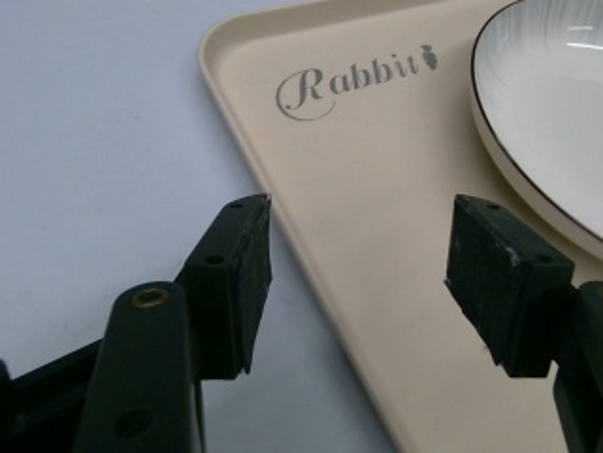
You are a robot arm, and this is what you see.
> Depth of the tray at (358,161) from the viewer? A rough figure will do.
Approximately 0.18m
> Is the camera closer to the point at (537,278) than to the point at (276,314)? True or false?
True
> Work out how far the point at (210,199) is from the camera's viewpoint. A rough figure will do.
Approximately 0.17m
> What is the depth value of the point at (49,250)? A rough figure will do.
Approximately 0.15m
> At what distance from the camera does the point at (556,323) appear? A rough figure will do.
Approximately 0.07m
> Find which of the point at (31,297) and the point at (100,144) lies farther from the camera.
The point at (100,144)
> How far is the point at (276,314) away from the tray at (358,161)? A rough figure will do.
Approximately 0.08m
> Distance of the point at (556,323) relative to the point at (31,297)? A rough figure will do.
Approximately 0.15m
